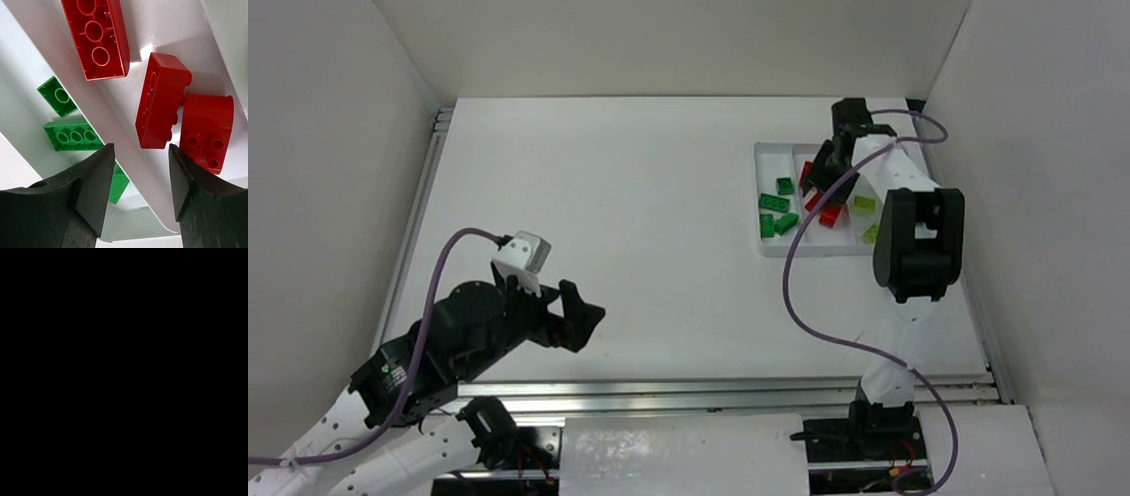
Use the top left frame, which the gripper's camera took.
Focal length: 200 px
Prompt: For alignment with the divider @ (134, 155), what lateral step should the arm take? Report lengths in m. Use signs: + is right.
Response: -0.007

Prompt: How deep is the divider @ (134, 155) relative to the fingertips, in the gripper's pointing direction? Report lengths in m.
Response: 0.017

